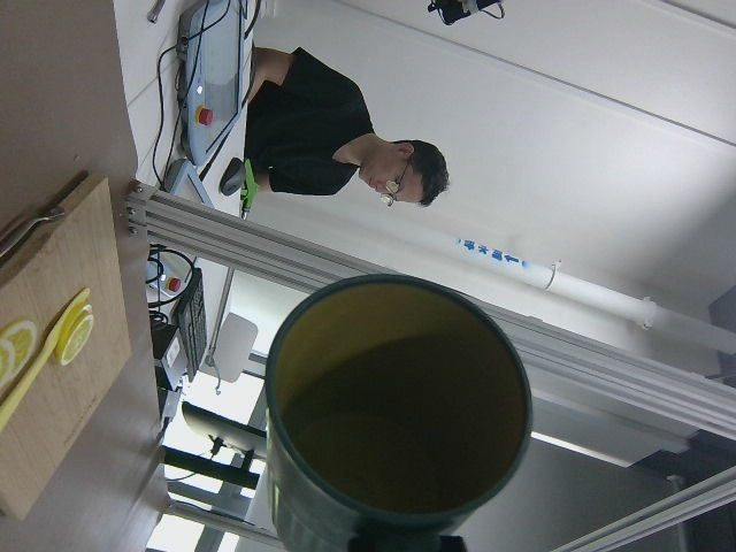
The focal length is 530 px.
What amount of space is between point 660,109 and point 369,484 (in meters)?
2.69

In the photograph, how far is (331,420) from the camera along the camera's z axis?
21.3 cm

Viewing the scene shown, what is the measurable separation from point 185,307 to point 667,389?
1.04 metres

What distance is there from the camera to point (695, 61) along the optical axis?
220.8 cm

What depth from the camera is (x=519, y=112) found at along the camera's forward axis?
8.282 ft

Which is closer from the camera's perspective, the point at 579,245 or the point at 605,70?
the point at 605,70

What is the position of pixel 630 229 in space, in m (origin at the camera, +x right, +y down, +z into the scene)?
(1.420, -0.270, 2.898)

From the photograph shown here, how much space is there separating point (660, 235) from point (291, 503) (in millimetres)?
3188

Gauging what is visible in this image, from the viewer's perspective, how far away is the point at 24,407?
1.677ft

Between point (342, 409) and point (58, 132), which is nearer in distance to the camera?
point (342, 409)

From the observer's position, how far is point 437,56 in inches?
94.77

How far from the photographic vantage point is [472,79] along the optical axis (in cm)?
245.2

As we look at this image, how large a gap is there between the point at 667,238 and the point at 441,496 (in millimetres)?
3153

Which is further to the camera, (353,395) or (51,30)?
(51,30)

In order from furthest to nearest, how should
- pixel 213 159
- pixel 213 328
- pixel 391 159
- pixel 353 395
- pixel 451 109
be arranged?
pixel 451 109
pixel 213 328
pixel 391 159
pixel 213 159
pixel 353 395

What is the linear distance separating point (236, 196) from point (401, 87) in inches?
52.92

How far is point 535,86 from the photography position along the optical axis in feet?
7.95

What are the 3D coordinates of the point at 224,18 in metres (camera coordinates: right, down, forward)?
(-0.249, -0.450, 0.924)

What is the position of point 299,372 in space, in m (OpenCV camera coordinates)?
(-0.023, 0.031, 0.180)

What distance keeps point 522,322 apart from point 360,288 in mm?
502

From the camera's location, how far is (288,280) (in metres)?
0.64

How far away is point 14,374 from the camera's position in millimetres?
468

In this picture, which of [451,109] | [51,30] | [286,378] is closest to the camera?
[286,378]
